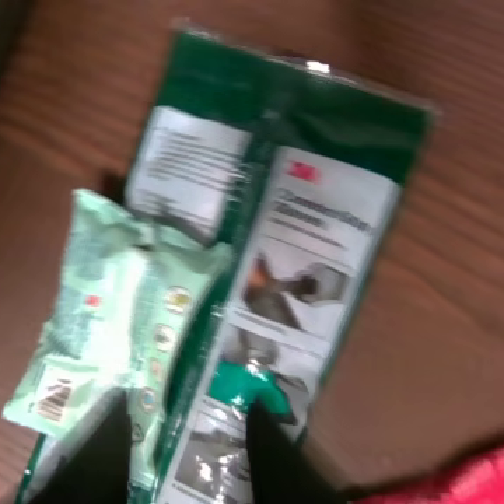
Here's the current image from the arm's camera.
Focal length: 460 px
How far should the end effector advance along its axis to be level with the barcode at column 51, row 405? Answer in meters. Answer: About 0.099 m
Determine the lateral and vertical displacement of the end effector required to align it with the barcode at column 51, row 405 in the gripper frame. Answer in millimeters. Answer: Left by 66 mm / down by 96 mm
